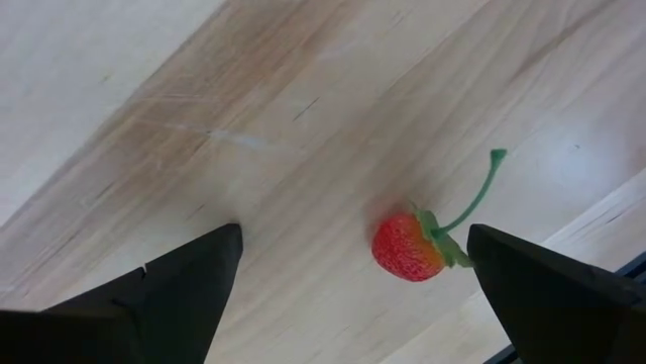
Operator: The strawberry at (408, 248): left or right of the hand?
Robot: Right.
